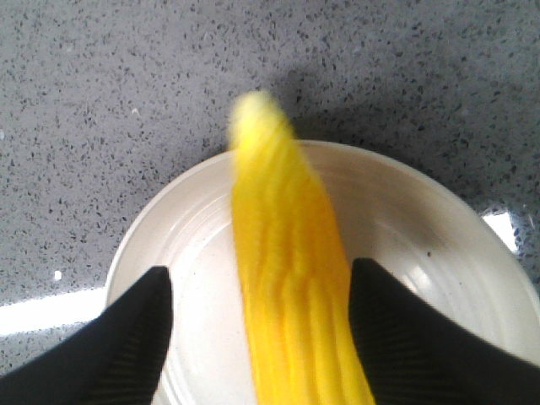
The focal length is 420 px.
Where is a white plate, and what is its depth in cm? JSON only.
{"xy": [400, 219], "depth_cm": 17.9}
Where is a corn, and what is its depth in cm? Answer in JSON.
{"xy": [293, 267], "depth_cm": 15.2}
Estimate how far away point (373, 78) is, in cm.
19.0
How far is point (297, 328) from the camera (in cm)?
15.0
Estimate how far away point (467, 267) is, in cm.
17.0
